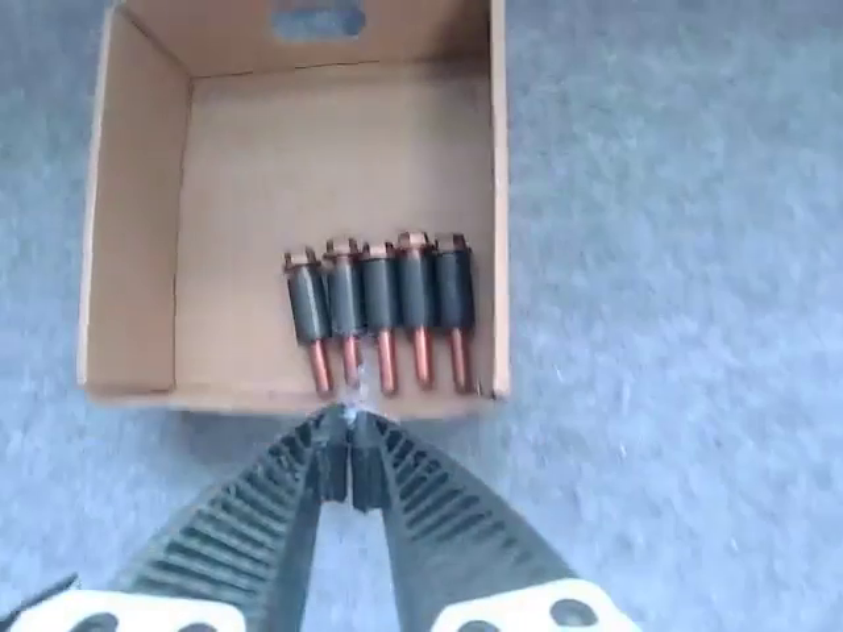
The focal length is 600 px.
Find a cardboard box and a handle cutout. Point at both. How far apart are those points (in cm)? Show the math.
Cardboard box: pixel (132, 236), depth ≈ 29.1 cm
Handle cutout: pixel (316, 20), depth ≈ 31.0 cm
Gap across the image ≈ 14.2 cm
Depth gap = 31.0 − 29.1 = 1.9 cm
Distance = √(gap across the image² + depth gap²) = √(14.2² + 1.9²) = 14.3 cm
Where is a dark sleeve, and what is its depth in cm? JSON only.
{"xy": [416, 291], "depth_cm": 29.2}
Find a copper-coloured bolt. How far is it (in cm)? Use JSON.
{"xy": [423, 357], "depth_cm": 29.6}
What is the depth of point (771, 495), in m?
0.27
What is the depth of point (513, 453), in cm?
29.1
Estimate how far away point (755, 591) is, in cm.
26.3
